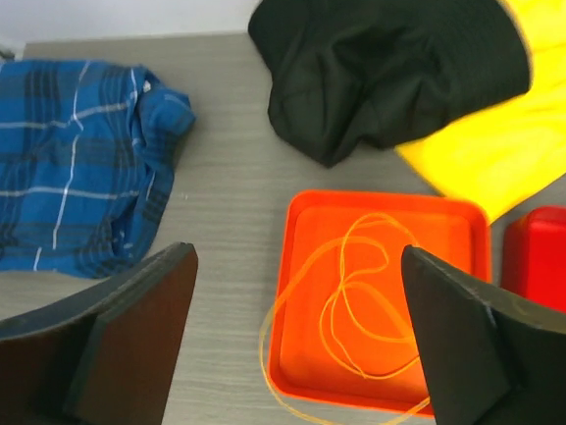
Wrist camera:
(1) Judging by the camera view, is the orange tray at column 450, row 229 farther away than 200 millimetres from the gripper's fingertips, straight-line?
Solution: Yes.
(2) Select the object farther from the gripper's fingertips: the red tray at column 562, row 251 or the blue plaid cloth at column 86, row 132.
Solution: blue plaid cloth
